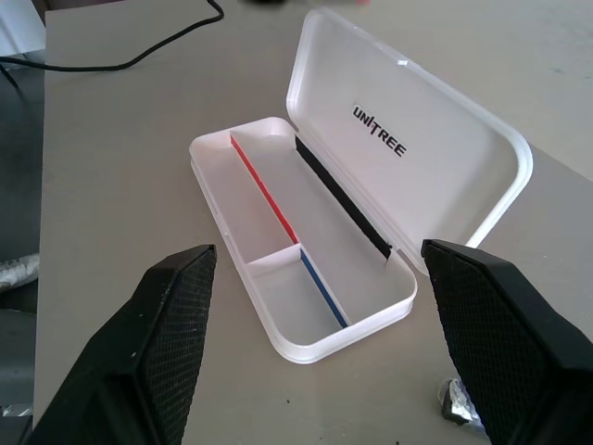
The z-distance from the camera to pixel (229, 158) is 12.3 inches.
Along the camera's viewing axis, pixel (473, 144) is 6.7 inches out.
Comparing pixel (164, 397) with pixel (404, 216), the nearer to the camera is pixel (164, 397).
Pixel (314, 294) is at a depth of 8.8 inches.
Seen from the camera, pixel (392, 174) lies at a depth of 8.9 inches.
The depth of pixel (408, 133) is 8.1 inches.
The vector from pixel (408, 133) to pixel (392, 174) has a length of 1.1 inches.
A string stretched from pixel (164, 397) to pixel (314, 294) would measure 6.4 inches.
